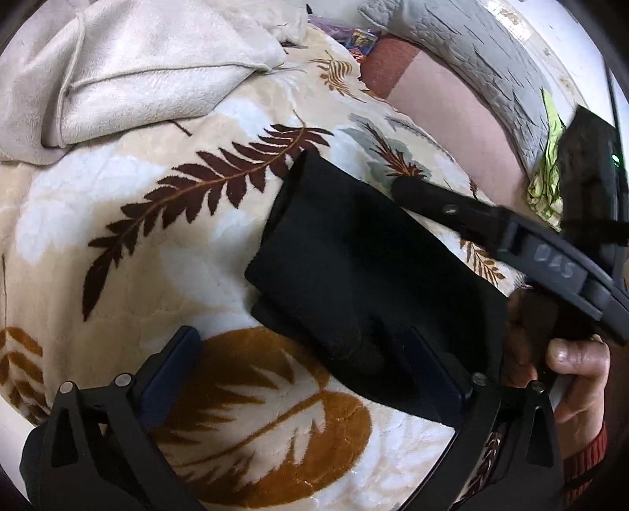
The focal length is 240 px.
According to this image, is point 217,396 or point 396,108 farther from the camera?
point 396,108

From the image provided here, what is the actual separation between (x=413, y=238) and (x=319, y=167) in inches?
3.30

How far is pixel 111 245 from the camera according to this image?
0.098 meters

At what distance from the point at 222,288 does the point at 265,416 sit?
0.224 feet

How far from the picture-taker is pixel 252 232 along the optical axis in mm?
137

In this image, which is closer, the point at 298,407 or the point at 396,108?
the point at 298,407

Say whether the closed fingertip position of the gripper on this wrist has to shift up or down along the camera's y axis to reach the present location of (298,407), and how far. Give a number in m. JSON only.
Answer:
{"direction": "down", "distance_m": 0.042}

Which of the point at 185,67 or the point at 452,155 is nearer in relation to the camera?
the point at 185,67

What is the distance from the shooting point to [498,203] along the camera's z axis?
0.480 metres

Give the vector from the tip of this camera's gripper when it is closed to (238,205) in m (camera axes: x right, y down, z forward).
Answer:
(-0.039, -0.067, 0.011)

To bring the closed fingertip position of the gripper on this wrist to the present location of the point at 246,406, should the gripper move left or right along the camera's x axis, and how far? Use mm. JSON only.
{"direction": "left", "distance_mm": 26}

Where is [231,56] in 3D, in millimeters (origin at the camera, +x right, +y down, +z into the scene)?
(-53, -152, 130)

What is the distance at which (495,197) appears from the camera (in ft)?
1.560

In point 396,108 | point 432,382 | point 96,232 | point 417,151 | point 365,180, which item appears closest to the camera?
point 432,382

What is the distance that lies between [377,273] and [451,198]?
71mm

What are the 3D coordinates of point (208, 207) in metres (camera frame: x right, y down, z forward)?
(-0.055, -0.029, 0.133)

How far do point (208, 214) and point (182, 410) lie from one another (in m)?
0.106

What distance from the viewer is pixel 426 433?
12.7 centimetres

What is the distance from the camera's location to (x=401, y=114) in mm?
399

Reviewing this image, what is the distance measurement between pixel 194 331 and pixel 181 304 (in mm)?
18

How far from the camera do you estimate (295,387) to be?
0.366ft

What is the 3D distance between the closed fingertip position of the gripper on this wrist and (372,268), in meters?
0.056

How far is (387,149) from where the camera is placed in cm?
26.4

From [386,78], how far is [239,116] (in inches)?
17.91

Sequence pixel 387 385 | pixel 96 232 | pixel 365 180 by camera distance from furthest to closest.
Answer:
pixel 365 180 → pixel 387 385 → pixel 96 232

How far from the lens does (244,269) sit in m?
0.126

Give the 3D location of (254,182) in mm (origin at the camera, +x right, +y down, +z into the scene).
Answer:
(-31, -50, 154)
